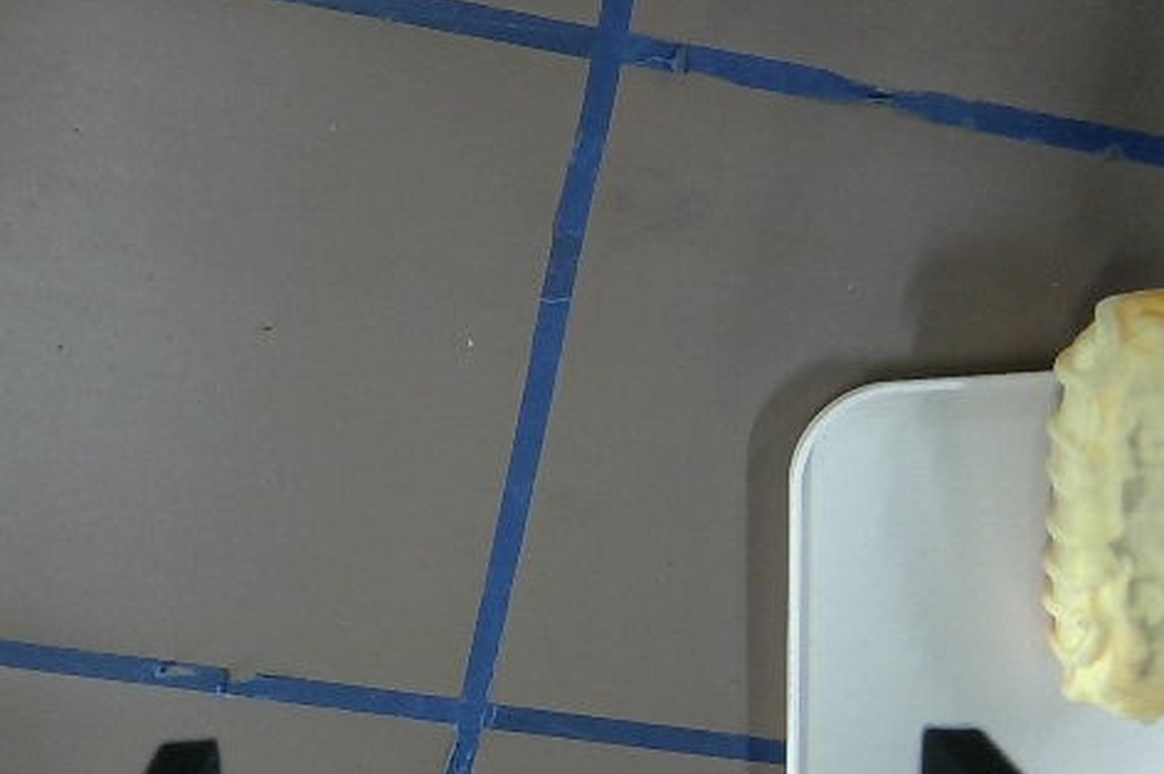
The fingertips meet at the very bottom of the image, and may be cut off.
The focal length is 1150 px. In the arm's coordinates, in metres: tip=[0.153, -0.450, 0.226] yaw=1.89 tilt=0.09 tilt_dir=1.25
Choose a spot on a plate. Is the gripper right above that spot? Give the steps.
Plate: at (921, 486)
Going straight down, the gripper lands at: (466, 406)
Error right in the picture ≈ 0.158 m
Error up in the picture ≈ -0.034 m
Picture right, in the arm's axes = (cos(yaw), sin(yaw)) = (cos(1.89), sin(1.89)) = (-0.314, 0.949)
Picture up, in the arm's axes = (-sin(yaw), cos(yaw)) = (-0.949, -0.314)
Move = error right · picture right + error up · picture up = 0.158 · (-0.314, 0.949) + (-0.034) · (-0.949, -0.314) = (-0.017, 0.161) m
Goal = tip + move = (0.153, -0.450) + (-0.017, 0.161) = (0.136, -0.289) m
Length of the move = √((-0.017)² + 0.161²) = 0.162 m
Lined up (within 0.02 m)? 0.162 ≥ 0.02, so no
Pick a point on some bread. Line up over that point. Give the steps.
Bread: at (1155, 430)
Going straight down, the gripper lands at: (466, 406)
Error right in the picture ≈ 0.210 m
Error up in the picture ≈ -0.004 m
Picture right, in the arm's axes = (cos(yaw), sin(yaw)) = (cos(1.89), sin(1.89)) = (-0.314, 0.949)
Picture up, in the arm's axes = (-sin(yaw), cos(yaw)) = (-0.949, -0.314)
Move = error right · picture right + error up · picture up = 0.210 · (-0.314, 0.949) + (-0.004) · (-0.949, -0.314) = (-0.062, 0.201) m
Goal = tip + move = (0.153, -0.450) + (-0.062, 0.201) = (0.091, -0.249) m
Length of the move = √((-0.062)² + 0.201²) = 0.210 m
Lined up already (within 0.02 m)? 0.210 ≥ 0.02, so no
